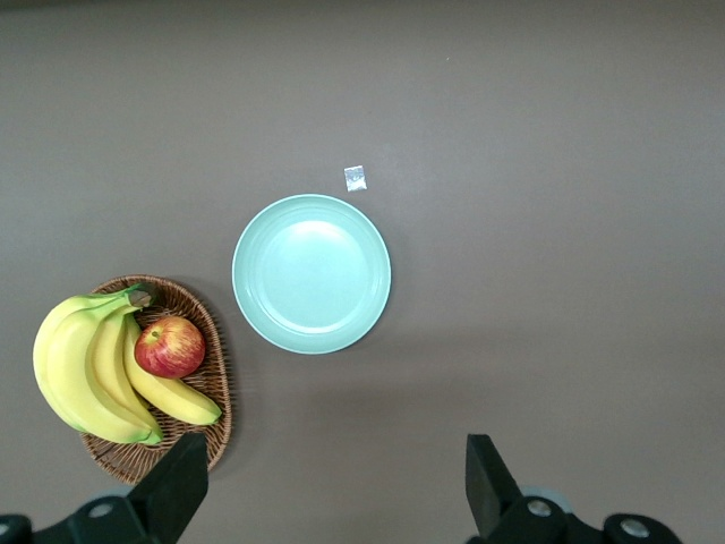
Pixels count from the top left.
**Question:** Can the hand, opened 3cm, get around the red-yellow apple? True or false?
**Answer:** False

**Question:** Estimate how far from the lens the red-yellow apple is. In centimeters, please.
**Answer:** 51.3

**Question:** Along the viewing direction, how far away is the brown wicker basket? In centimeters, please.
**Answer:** 58.6

